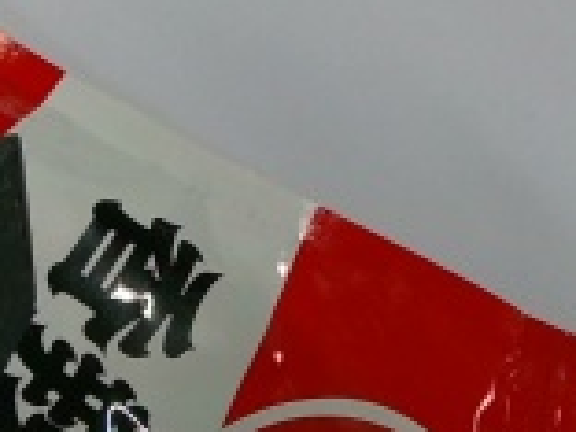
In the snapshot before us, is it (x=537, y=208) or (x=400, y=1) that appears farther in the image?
(x=400, y=1)

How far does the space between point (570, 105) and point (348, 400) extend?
105 mm

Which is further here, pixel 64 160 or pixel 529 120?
pixel 529 120

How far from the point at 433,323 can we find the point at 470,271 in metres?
0.018

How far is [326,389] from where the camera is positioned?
5.74 inches

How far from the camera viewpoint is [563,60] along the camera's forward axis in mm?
213

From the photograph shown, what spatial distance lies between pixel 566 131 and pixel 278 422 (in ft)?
0.358

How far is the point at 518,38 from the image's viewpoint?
213 millimetres

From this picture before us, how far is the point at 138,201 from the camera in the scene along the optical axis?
0.148m

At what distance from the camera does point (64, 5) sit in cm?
17.3

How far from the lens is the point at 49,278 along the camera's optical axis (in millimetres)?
134

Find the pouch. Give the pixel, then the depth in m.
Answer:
[275, 419], 0.140 m

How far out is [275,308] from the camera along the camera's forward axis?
0.150 metres

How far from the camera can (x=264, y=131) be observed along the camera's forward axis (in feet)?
0.568

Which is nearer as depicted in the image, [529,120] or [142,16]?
[142,16]

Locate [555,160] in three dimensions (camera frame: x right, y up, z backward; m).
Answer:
(0.065, 0.014, -0.195)

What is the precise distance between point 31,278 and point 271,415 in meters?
0.056

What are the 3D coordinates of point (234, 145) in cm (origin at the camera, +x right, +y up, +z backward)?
(-1.1, 1.5, -16.9)
